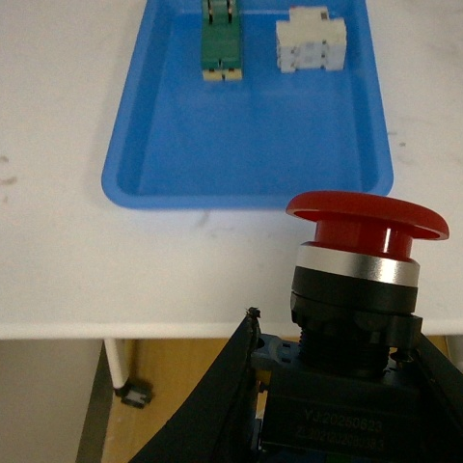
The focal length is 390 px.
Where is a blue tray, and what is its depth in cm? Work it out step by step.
Pixel: (262, 146)
Endpoints: (121, 104), (382, 104)
Size in the image = 382 − 121 = 261 px
Real size ≈ 25.1 cm
Depth = focal length × real size / size in the image = 390 × 25.1 / 261 = 37.5 cm
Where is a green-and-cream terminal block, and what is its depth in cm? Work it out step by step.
Pixel: (220, 44)
Endpoints: (201, 40), (241, 40)
Size in the image = 241 − 201 = 40 px
Real size ≈ 4.3 cm
Depth = focal length × real size / size in the image = 390 × 4.3 / 40 = 41.9 cm
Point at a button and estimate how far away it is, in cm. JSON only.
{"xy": [366, 217], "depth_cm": 7.8}
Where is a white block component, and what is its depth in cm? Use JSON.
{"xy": [310, 42], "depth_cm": 39.7}
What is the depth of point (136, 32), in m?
0.46
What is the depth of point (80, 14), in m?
0.47
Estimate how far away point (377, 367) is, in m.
0.08
